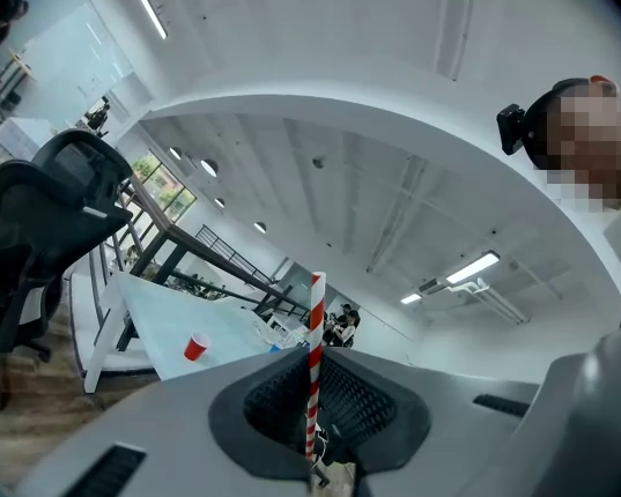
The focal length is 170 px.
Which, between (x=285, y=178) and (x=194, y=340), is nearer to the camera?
(x=194, y=340)

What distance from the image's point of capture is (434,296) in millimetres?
3767

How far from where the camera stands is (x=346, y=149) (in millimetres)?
3080

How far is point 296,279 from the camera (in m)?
6.695

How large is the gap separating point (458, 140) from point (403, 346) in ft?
21.257

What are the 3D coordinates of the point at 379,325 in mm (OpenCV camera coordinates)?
(2470, 2719, 5580)

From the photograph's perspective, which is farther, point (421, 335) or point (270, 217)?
point (270, 217)

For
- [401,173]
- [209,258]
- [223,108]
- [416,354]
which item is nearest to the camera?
[209,258]

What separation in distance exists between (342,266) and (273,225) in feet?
10.823

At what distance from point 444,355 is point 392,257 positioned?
325.9 cm

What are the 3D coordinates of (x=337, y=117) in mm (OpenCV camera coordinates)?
(180, -919, 1060)

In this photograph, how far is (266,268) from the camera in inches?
254.78

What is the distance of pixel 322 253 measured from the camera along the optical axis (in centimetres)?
678.0

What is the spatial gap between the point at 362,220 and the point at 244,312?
12.776 ft

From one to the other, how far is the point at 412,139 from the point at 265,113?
1.304m

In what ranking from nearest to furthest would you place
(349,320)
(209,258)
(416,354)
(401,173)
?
1. (209,258)
2. (401,173)
3. (349,320)
4. (416,354)

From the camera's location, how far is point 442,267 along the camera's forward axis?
3.625 metres

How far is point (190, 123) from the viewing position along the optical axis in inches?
164.45

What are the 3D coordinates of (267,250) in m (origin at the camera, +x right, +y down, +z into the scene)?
(-1.684, 0.059, 6.752)

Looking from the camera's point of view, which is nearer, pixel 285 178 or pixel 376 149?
pixel 376 149

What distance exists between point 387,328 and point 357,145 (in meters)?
5.731

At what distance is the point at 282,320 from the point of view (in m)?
2.423

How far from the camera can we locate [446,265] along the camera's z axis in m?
3.447
